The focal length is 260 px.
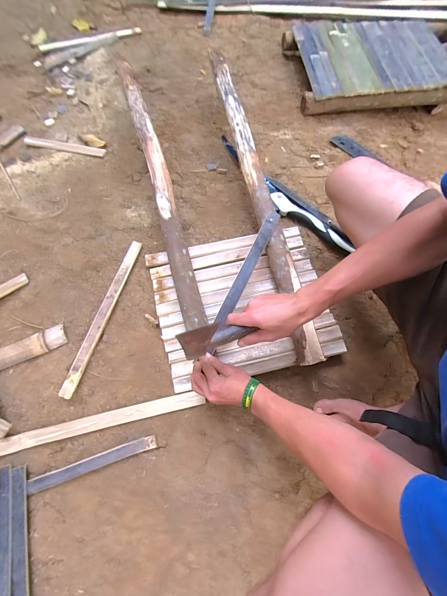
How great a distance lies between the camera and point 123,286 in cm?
67.1

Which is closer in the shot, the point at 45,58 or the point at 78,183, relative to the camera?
the point at 78,183

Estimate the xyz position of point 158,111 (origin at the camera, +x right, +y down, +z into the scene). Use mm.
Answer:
(-222, -637, 901)

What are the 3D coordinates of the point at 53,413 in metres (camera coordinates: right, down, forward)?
(-0.373, 0.255, 0.581)

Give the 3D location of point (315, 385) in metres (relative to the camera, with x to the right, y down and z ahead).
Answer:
(0.215, 0.204, 0.616)

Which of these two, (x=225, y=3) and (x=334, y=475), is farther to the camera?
(x=225, y=3)

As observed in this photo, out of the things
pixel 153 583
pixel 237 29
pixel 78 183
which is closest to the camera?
pixel 153 583

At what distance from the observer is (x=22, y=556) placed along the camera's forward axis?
480 mm

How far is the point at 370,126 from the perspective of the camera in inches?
37.46

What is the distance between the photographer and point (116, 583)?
0.479 metres

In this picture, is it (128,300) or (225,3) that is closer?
(128,300)

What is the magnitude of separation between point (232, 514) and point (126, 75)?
3.704 ft

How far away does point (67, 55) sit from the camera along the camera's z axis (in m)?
1.020

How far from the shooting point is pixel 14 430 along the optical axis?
566 millimetres

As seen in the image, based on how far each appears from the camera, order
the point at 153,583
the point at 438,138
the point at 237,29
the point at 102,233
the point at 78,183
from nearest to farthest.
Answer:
the point at 153,583 → the point at 102,233 → the point at 78,183 → the point at 438,138 → the point at 237,29

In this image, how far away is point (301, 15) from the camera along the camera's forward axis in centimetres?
130.3

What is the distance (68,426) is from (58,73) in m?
1.235

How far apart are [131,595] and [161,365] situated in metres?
0.401

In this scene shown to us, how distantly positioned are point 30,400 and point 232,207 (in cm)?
69.6

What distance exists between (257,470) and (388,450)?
0.318 metres

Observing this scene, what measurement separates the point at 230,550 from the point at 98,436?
1.113ft

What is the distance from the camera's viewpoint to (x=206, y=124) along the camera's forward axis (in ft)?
2.875

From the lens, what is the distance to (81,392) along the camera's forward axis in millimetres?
590
